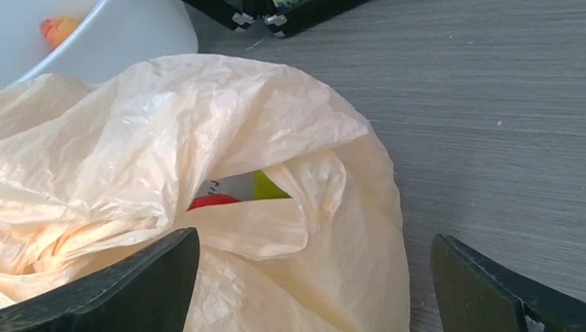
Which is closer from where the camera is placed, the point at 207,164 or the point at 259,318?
the point at 207,164

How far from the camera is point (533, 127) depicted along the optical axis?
33.7 centimetres

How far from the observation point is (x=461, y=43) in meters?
0.405

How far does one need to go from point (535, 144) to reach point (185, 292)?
29.5 cm

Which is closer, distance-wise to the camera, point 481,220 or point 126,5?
point 481,220

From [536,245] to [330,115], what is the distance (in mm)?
199

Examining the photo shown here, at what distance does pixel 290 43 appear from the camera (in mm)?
519

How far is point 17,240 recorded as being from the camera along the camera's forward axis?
18.1cm

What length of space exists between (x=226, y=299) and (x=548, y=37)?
34.3 centimetres

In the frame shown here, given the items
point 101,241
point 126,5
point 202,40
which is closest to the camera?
point 101,241

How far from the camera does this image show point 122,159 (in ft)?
0.559

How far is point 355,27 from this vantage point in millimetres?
482

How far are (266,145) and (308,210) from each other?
0.129 feet

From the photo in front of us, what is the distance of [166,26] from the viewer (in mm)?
530

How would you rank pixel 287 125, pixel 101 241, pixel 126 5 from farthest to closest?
1. pixel 126 5
2. pixel 287 125
3. pixel 101 241

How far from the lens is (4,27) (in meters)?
0.687

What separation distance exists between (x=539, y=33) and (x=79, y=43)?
1.422 feet

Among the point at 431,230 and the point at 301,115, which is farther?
the point at 431,230

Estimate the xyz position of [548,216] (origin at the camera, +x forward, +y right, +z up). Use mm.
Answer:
(302, 181, -36)

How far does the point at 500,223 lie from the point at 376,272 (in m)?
0.130

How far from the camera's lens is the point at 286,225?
8.06 inches

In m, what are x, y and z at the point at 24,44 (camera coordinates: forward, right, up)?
(0.702, -0.404, 0.182)

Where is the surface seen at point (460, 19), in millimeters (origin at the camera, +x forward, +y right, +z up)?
(419, 159, 139)
